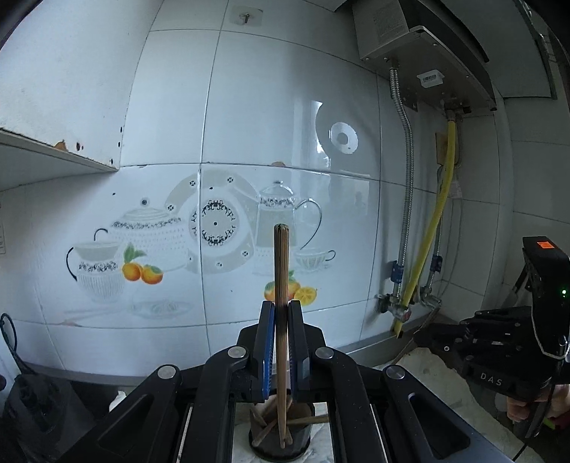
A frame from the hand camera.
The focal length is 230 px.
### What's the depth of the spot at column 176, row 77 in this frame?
26.5 centimetres

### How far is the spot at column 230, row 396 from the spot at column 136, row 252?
29.8 centimetres

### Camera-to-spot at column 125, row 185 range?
26.5 centimetres

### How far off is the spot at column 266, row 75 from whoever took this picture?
31.7 centimetres

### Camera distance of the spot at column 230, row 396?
6.3 centimetres

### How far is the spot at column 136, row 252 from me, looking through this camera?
28.4 centimetres

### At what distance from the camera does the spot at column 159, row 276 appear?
30.2 centimetres

